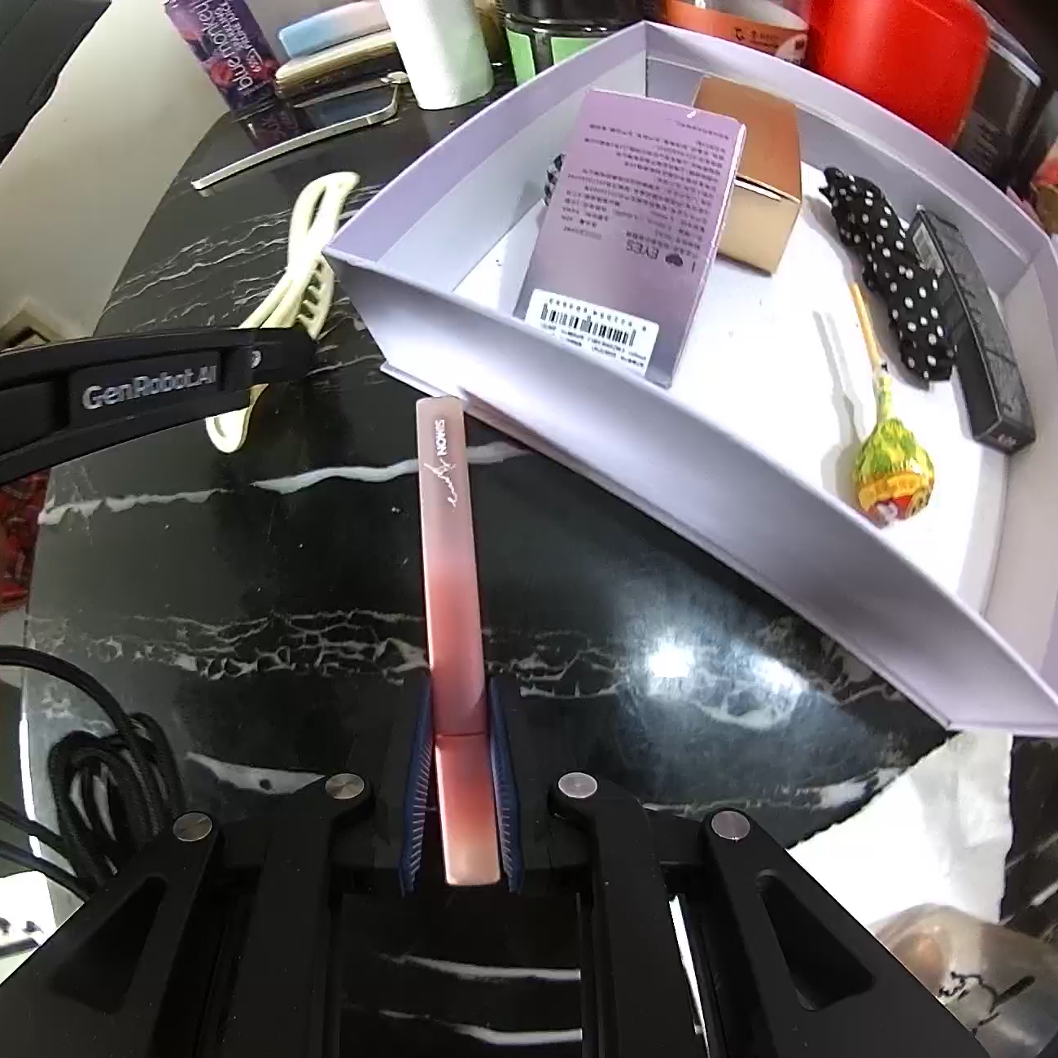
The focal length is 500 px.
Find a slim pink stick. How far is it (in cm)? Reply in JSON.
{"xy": [468, 817], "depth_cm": 11.1}
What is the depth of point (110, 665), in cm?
15.8
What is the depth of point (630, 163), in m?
0.10
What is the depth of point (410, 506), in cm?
14.6
